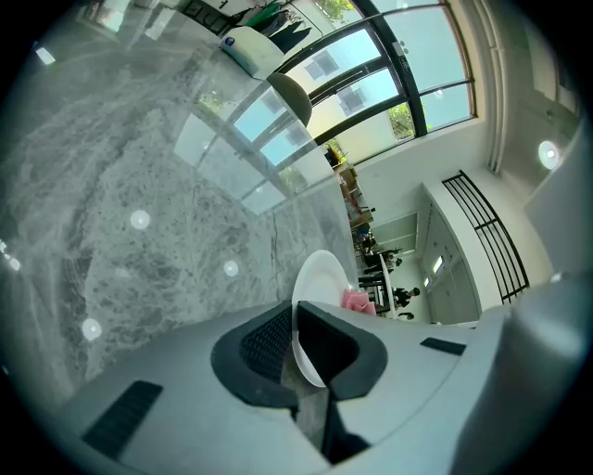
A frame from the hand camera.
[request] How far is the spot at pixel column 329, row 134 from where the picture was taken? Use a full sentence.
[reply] From the lens, the spot at pixel column 329, row 134 is about 262cm away.
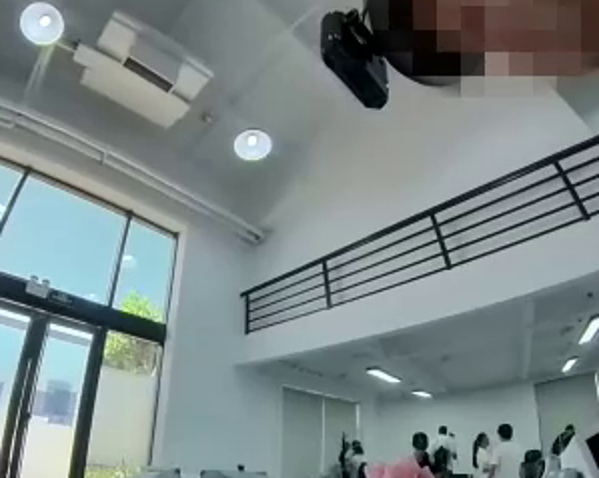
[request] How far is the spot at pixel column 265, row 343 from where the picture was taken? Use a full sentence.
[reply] From the lens, the spot at pixel column 265, row 343 is about 448cm away.
